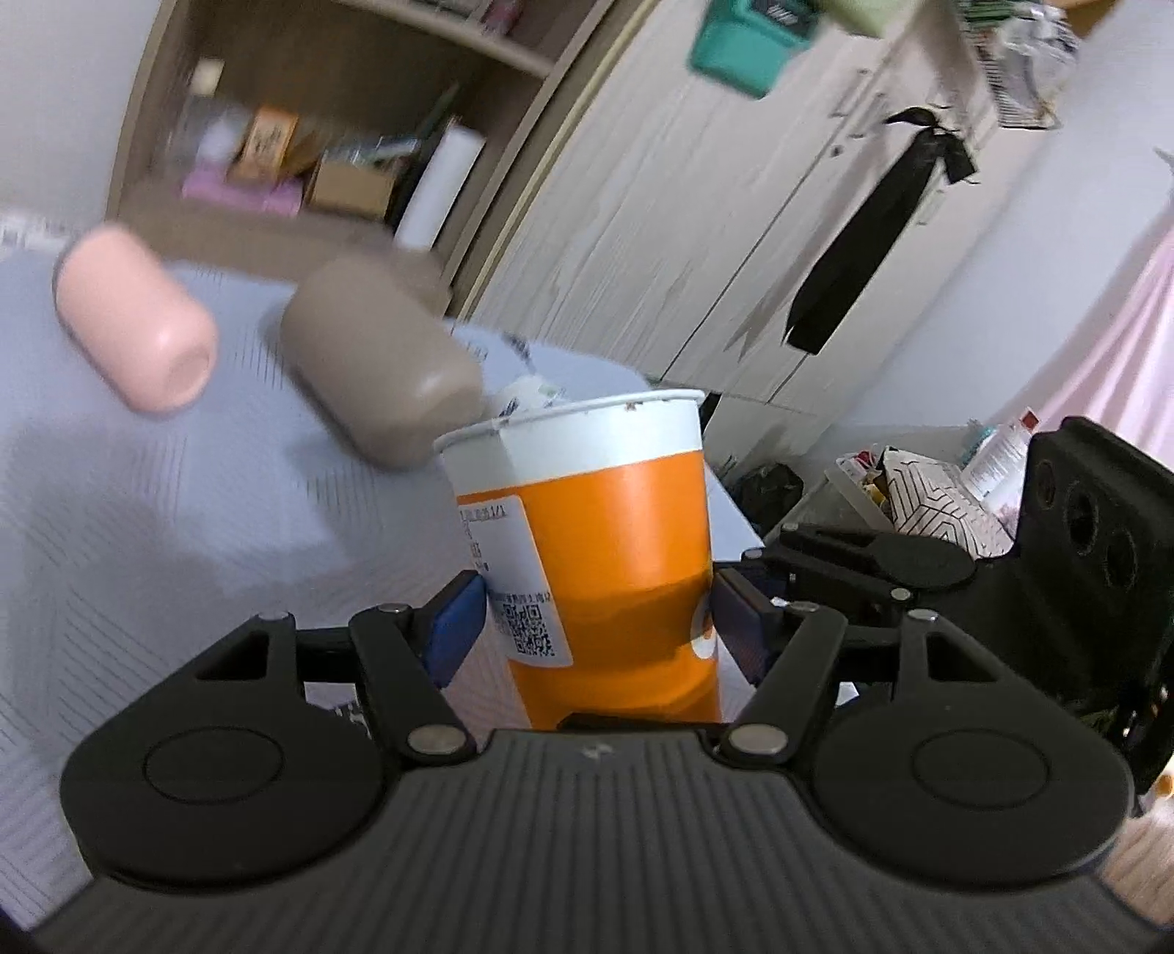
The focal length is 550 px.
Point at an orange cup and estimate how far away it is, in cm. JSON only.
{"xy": [585, 518], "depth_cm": 12.0}
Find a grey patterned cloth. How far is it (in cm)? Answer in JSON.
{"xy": [144, 534], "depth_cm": 16.4}
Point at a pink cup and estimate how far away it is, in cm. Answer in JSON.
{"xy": [144, 332], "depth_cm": 17.4}
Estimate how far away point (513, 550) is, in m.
0.125
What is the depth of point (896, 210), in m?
0.691
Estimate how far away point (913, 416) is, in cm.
125.5
